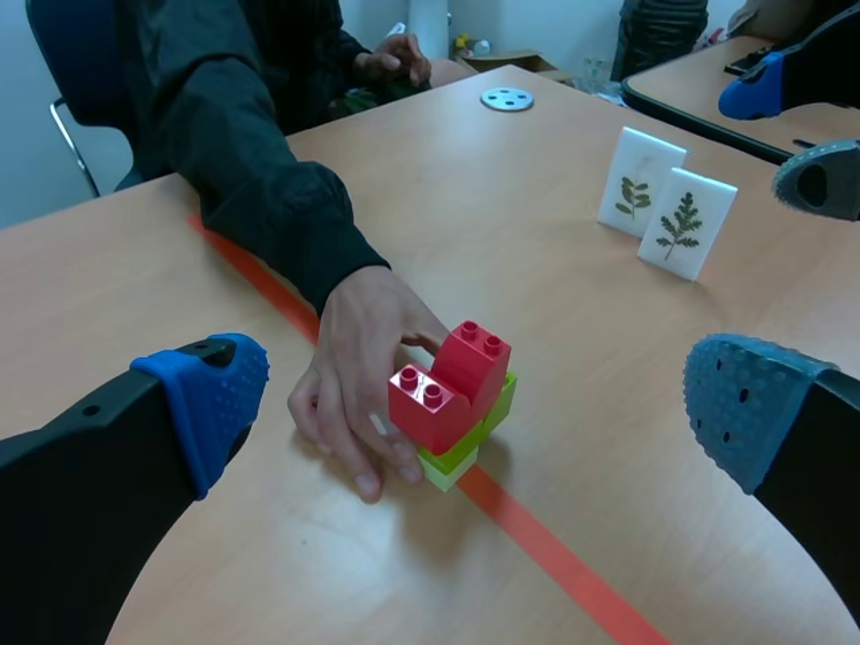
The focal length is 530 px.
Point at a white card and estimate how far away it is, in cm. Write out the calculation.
Position in the image: (642, 160)
Opposite edges: (620, 228), (656, 138)
Size in pixels = √((656 − 620)² + (228 − 138)²) = 97 px
Physical size ≈ 8.9 cm
Distance from the camera = focal length × physical size / size in pixels = 530 × 8.9 / 97 = 48.6 cm
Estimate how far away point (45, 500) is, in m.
0.063
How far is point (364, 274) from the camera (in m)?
0.352
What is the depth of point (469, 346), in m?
0.263
